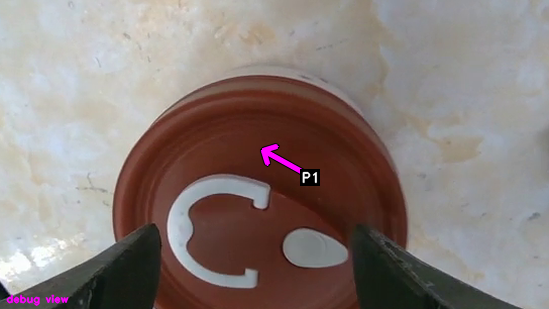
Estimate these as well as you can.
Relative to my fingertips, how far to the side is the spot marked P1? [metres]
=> Right 0.003 metres.
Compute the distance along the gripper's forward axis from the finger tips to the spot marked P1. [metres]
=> About 0.027 metres.
